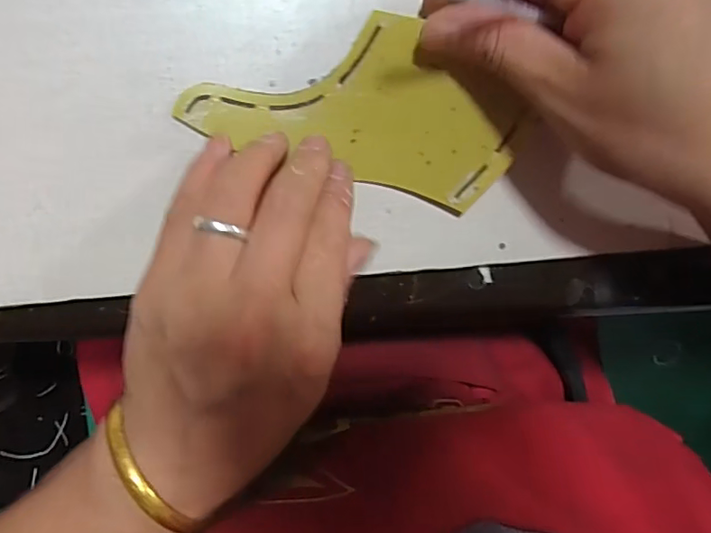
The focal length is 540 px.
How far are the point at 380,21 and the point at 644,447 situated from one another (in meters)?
0.190

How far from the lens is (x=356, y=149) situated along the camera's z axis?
0.232 meters

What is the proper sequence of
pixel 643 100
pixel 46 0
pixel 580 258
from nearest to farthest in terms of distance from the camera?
pixel 643 100, pixel 46 0, pixel 580 258

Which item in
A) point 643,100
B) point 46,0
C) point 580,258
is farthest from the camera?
point 580,258

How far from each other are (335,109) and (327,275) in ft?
0.254

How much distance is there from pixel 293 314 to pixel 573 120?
0.383 ft

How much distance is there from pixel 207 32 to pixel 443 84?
10.2cm

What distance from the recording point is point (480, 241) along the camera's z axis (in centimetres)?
25.5

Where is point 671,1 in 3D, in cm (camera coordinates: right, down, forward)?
(9.3, -7.9, 16.5)

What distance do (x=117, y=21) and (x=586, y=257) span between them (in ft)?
0.767

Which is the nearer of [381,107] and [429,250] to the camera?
[381,107]

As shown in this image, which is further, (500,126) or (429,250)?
(429,250)

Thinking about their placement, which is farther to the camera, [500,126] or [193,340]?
[500,126]

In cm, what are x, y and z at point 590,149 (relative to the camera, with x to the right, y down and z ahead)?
(8.1, -4.1, 19.4)

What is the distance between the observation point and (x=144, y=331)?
18.9cm

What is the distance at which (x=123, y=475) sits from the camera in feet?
0.636

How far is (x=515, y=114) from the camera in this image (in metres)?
0.227

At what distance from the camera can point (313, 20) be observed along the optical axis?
0.221 metres

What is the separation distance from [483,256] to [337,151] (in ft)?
0.275

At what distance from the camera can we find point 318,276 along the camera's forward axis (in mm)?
192

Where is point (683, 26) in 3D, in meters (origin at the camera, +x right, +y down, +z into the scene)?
(0.096, -0.071, 0.166)

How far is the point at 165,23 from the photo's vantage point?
0.699 ft

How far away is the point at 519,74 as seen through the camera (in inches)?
7.69
